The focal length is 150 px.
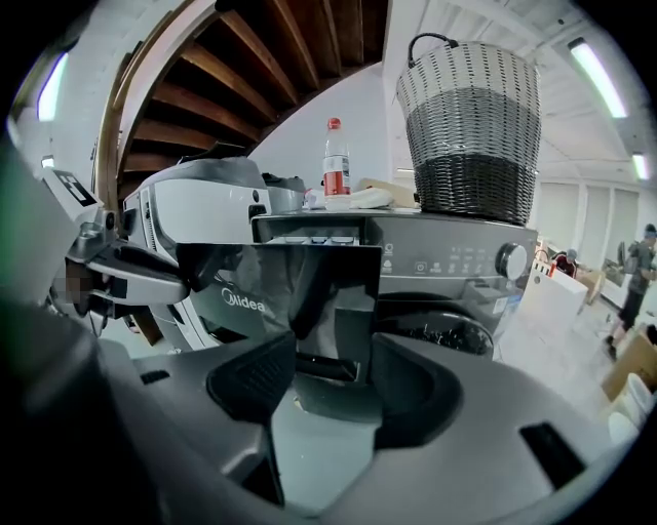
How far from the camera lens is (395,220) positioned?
0.677 ft

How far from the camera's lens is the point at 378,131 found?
1.312m

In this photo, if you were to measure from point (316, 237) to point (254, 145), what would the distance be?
6.178ft

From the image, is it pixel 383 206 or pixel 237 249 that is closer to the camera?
pixel 237 249

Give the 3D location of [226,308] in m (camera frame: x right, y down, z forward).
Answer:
(-0.094, 0.044, 0.119)

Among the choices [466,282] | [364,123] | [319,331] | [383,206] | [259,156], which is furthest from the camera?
[259,156]

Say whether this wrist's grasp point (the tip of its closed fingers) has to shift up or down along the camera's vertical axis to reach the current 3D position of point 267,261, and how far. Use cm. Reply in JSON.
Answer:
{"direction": "up", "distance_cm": 5.1}

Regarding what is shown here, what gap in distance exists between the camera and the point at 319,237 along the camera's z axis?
0.859ft

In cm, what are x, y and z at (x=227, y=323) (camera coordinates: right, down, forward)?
(-9.7, 6.0, 12.2)

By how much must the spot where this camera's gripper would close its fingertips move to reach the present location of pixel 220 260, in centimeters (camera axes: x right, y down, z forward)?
(-8.5, -5.2, 0.5)

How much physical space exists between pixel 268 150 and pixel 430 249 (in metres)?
1.884

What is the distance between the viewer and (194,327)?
0.457m

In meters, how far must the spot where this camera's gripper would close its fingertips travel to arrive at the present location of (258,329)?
0.054

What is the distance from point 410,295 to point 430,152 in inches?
13.69

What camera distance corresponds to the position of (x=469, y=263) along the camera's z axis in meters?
0.201

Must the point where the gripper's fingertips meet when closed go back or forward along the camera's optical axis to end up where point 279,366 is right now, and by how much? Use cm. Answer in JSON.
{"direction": "back", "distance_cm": 3.1}

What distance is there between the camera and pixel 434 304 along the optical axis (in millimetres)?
225

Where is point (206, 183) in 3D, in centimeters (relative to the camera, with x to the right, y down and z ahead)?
(-39.0, -23.8, 37.5)

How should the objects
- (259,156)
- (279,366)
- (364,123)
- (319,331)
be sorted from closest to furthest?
(279,366)
(319,331)
(364,123)
(259,156)

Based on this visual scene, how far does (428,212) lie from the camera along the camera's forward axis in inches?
14.13

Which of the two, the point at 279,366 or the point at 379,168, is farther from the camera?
the point at 379,168

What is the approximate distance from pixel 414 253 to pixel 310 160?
163.4 cm

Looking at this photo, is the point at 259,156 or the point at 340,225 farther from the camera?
the point at 259,156

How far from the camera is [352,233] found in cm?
23.5

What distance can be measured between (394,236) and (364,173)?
1573 mm

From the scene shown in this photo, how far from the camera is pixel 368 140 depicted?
1.355 metres
